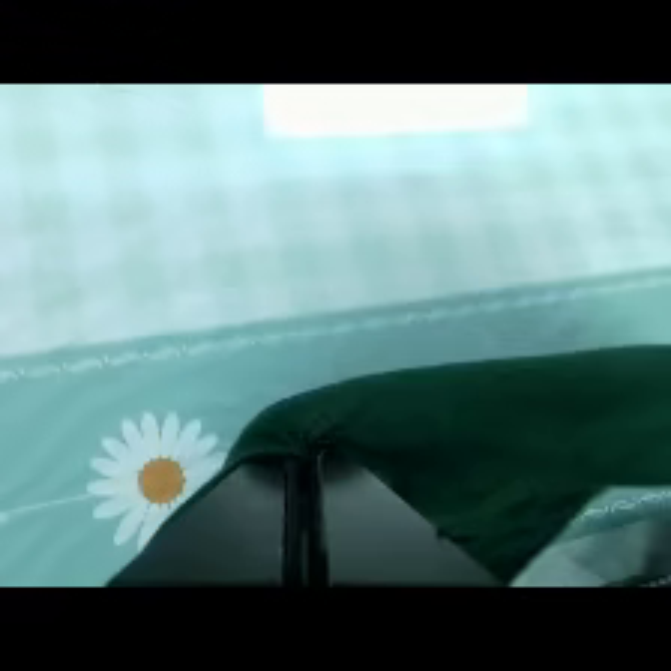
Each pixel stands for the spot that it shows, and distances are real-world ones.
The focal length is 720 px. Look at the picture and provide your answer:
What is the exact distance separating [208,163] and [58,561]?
40.0 cm

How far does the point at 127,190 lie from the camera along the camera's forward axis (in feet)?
2.271

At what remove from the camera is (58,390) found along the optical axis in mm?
604

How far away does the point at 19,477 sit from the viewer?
574mm

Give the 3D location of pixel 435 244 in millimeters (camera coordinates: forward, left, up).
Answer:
(755, -129, 108)

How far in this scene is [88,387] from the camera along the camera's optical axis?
61.1 cm

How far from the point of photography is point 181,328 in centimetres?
65.3

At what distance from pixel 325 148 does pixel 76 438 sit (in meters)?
0.395

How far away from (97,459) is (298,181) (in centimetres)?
34.5

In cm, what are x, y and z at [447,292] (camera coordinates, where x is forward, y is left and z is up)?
(73.7, -13.8, 5.6)

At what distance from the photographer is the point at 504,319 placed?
2.436ft

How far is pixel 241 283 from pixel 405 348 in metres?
0.171

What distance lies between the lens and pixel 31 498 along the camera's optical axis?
571 millimetres

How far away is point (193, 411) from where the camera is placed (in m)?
0.627

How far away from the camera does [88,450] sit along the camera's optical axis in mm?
594

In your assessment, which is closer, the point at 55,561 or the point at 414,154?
the point at 55,561

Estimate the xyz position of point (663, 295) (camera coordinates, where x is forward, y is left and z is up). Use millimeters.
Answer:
(805, -393, 58)

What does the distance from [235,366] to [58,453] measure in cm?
16.7

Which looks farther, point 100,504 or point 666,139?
point 666,139

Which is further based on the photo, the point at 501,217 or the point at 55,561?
the point at 501,217

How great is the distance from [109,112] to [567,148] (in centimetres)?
52.2
